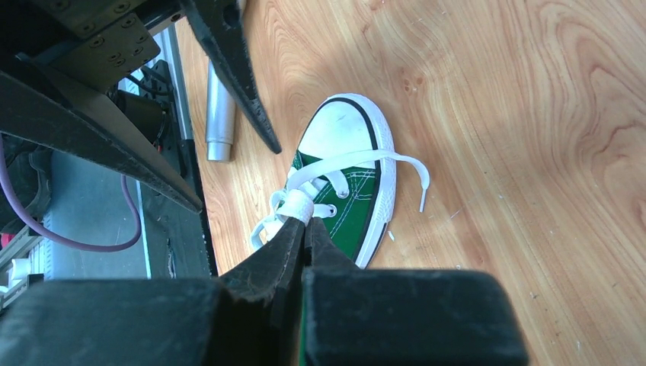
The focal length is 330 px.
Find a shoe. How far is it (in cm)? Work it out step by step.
Position in the image: (342, 175)
Edge pixels: (292, 163), (392, 216)
Apparent size = sqrt((392 - 292)**2 + (216 - 163)**2) = 113 px
Actual size ~ 8.8 cm
Depth = focal length * actual size / apparent size = 330 * 8.8 / 113 = 25.7 cm
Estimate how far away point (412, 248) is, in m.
0.248
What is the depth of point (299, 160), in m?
0.262
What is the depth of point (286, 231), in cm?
12.1
